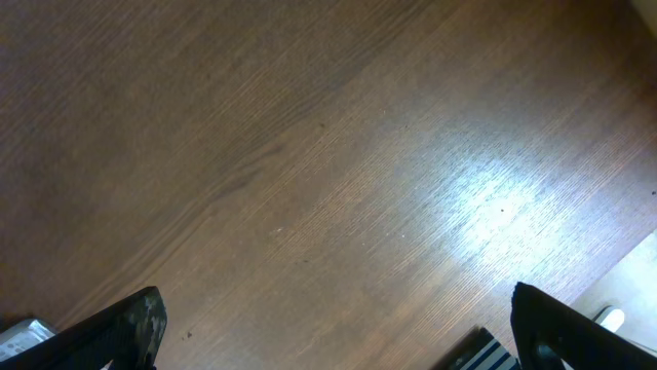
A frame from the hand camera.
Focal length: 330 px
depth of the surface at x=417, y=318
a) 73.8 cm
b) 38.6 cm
b)
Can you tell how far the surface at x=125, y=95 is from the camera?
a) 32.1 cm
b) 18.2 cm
a)
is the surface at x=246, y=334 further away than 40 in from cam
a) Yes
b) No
b)
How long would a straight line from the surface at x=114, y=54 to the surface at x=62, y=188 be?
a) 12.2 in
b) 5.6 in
b)
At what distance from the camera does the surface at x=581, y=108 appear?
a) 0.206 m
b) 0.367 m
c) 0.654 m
b)
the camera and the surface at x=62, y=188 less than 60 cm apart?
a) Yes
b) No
a)
